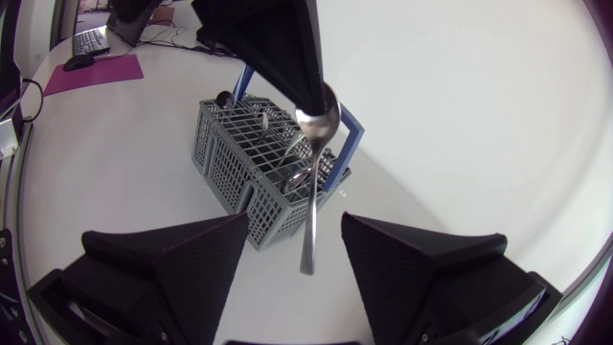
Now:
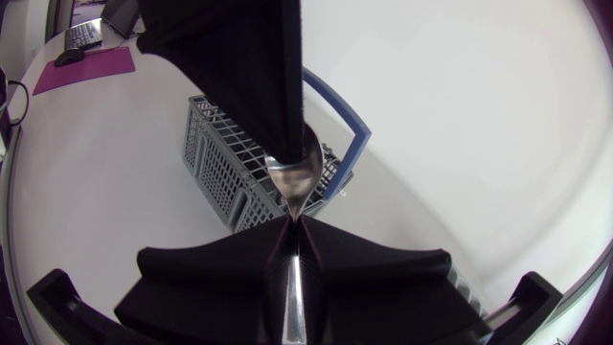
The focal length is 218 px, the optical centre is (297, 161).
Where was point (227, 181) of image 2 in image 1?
[235, 176]
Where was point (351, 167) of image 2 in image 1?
[347, 161]
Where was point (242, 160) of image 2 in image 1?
[250, 155]
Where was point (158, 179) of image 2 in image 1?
[169, 177]
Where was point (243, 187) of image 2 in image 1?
[250, 180]
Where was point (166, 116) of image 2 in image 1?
[174, 120]
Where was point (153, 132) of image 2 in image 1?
[163, 135]
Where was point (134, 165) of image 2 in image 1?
[146, 164]
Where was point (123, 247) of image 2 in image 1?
hidden
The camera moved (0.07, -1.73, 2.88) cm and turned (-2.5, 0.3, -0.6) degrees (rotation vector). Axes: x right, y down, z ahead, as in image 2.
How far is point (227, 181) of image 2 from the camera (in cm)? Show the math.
Same point in image 1: (235, 176)
Lens distortion: small
Corrected for the turn = (235, 176) rotated by (2.5, -0.3, 0.6) degrees = (234, 166)
Shift in y = 166 - 181 = -15 px
Pixels from centre = 166 - 161 = 5 px
Depth = (focal length * move down - pixels from centre * move ahead) / shift = (218 * (-1.73) - 5 * 2.88) / (-15) = (-377.14 - 14.4) / (-15) = -391.54 / (-15) = 26.1 cm
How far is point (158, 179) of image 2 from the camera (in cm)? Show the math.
Same point in image 1: (169, 177)
Lens distortion: too large to triangulate
Estimated depth: about 28.8 cm
